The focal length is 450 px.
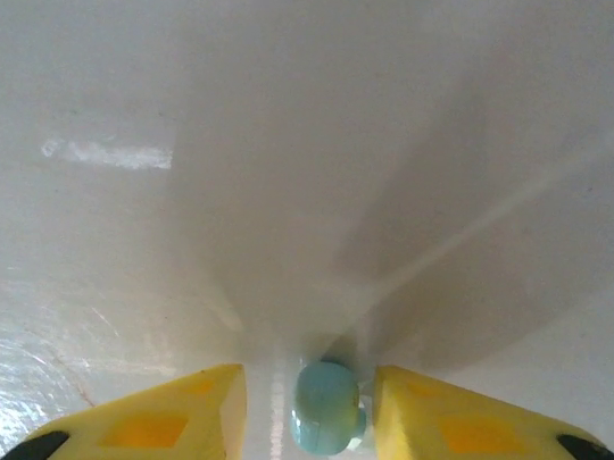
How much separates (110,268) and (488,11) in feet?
0.244

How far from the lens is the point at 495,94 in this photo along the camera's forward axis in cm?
6.0

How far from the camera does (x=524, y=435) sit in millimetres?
64

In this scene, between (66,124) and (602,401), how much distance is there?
12.1 centimetres

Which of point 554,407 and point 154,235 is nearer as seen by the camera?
point 154,235

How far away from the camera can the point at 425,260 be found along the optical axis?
0.257 feet

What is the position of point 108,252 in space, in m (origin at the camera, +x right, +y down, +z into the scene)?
(-0.036, 0.004, 0.081)

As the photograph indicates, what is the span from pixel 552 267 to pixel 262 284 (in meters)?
0.052

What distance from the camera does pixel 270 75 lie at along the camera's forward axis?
0.198ft

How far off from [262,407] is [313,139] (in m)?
0.072

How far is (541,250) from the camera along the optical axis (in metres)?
0.076

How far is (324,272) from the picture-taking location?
0.266 feet

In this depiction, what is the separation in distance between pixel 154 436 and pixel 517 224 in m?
0.068

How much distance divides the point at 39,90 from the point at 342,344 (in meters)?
0.070

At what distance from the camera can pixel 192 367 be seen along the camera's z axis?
0.101 metres

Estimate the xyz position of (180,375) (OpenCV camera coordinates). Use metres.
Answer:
(-0.029, 0.034, 0.103)

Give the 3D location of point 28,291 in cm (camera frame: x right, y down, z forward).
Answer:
(-5.6, 1.2, 8.9)

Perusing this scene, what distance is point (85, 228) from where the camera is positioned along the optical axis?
0.078 metres

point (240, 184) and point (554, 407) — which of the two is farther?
point (554, 407)

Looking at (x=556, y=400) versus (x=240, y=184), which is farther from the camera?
(x=556, y=400)

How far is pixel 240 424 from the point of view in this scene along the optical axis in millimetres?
85
